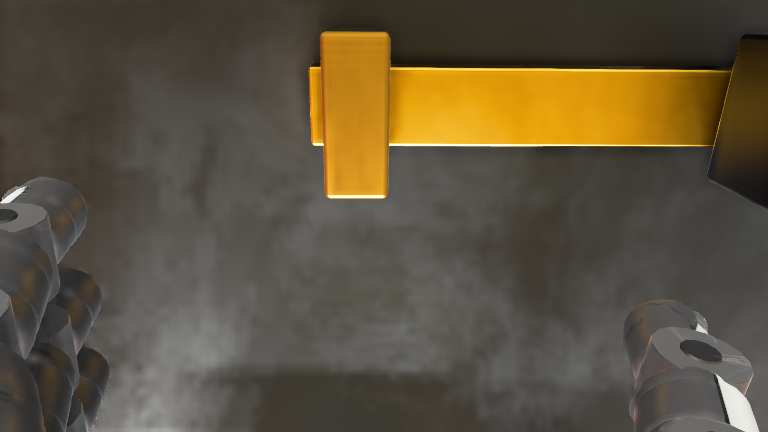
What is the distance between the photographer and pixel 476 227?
30.9 cm

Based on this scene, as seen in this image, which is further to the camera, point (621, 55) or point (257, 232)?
point (257, 232)

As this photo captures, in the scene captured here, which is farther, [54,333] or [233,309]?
[233,309]

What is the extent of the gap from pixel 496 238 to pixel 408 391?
4.81 inches

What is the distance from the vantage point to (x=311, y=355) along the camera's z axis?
1.108 feet

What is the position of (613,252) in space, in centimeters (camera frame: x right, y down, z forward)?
(13.9, 2.2, 31.8)

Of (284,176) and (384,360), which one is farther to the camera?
(384,360)

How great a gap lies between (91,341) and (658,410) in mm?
331

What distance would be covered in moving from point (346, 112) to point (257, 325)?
0.163 metres

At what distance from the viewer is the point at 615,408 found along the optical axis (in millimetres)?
362

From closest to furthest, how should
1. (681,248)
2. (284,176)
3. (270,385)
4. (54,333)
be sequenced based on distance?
(54,333) → (284,176) → (681,248) → (270,385)

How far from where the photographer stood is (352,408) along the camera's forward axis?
0.354m

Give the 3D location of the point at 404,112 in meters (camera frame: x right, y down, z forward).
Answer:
(0.010, -0.052, 0.265)

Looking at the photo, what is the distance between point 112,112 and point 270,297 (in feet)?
0.445

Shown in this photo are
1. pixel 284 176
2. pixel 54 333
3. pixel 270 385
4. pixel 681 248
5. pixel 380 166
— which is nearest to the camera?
pixel 54 333

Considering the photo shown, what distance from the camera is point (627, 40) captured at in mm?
273

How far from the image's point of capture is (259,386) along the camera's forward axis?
1.133 feet

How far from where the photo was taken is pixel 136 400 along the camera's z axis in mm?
346

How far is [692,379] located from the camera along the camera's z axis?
10.3cm

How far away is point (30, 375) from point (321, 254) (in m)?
0.246

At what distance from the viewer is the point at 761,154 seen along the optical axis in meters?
0.241

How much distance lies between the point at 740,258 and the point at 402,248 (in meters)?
0.208

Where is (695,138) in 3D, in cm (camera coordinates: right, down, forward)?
(16.3, -4.1, 27.5)
